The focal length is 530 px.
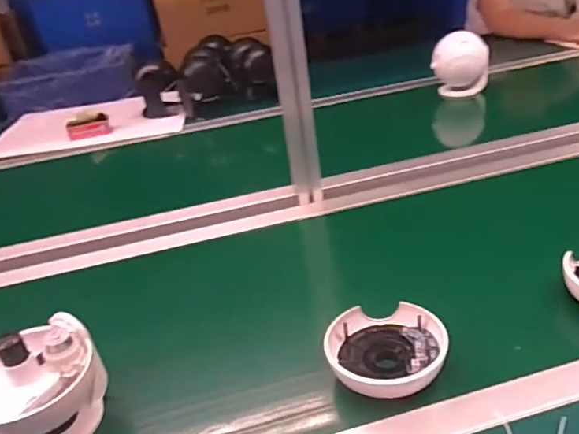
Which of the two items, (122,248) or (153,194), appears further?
(153,194)

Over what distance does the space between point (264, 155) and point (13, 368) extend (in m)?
1.035

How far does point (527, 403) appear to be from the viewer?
453mm

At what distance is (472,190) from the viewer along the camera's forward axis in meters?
1.045

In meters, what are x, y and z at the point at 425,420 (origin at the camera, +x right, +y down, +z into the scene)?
(0.123, 0.183, 0.459)

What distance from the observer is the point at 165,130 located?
142.5cm

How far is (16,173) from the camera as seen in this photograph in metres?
1.300

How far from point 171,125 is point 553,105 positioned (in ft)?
4.456

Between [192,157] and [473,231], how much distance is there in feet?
2.351

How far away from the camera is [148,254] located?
2.664 feet

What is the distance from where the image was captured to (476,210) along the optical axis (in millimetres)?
1061

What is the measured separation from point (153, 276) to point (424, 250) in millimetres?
522

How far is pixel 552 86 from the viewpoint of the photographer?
1854mm

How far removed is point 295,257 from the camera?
93.6 centimetres

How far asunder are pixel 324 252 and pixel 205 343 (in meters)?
0.263

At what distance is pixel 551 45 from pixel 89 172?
1386 millimetres

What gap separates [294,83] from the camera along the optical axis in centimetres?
79.0

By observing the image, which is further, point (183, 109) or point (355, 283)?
point (183, 109)

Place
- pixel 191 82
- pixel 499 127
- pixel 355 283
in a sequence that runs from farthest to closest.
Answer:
pixel 499 127, pixel 191 82, pixel 355 283

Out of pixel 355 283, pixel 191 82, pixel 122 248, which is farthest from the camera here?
pixel 191 82

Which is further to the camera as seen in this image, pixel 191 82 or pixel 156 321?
pixel 191 82

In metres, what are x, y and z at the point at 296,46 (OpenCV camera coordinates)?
(0.011, -0.241, 0.770)

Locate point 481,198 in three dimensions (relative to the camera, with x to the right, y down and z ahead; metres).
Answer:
(0.393, -0.039, 1.062)
